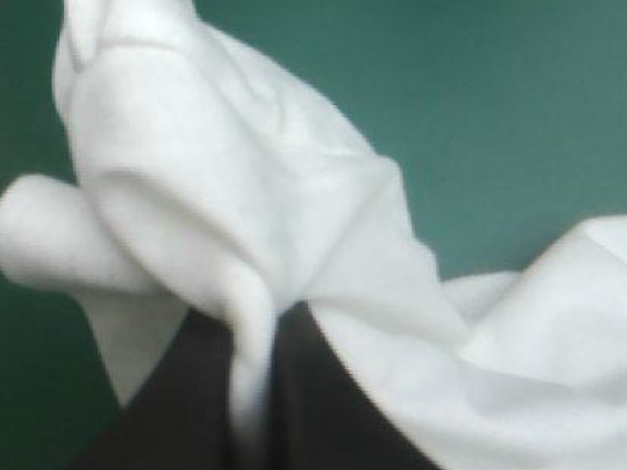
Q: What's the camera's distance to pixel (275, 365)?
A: 9.7 centimetres.
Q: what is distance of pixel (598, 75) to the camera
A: 24.4 centimetres.
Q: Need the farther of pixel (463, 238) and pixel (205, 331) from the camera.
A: Pixel (463, 238).
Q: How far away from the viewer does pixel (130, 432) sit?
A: 8.0 centimetres.
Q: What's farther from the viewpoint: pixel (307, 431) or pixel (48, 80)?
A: Pixel (48, 80).
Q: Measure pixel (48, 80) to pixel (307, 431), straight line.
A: 21.9 centimetres.
